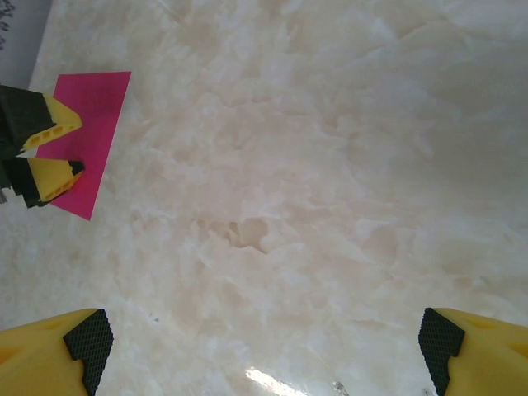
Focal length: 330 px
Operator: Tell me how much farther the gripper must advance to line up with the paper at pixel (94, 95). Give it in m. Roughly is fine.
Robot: About 0.39 m, forward only.
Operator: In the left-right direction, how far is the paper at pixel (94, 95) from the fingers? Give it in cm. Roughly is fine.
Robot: 23 cm left or so.
